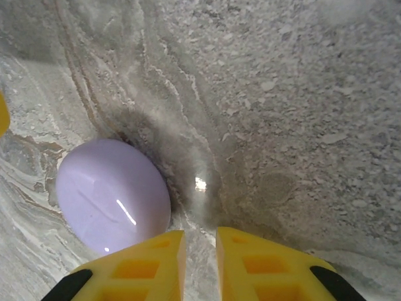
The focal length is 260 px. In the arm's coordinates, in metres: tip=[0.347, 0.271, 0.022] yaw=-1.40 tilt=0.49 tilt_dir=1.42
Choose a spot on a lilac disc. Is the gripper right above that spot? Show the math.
Lilac disc: pixel (113, 195)
Going straight down, the gripper lands at: (208, 229)
Error right in the image ≈ -0.025 m
Error up in the image ≈ 0.020 m
Image right, in the arm's axes = (cos(yaw), sin(yaw)) = (cos(-1.40), sin(-1.40)) = (0.170, -0.985)
Image up, in the arm's axes = (-sin(yaw), cos(yaw)) = (0.985, 0.170)
Move = error right × image right + error up × image up = -0.025 × (0.170, -0.985) + 0.020 × (0.985, 0.170) = (0.015, 0.028) m
Target = tip + move = (0.347, 0.271) + (0.015, 0.028) = (0.362, 0.299) m
Distance to move = √(0.015² + 0.028²) = 0.032 m
Lined up (within 0.02 m)? 0.032 ≥ 0.02, so no
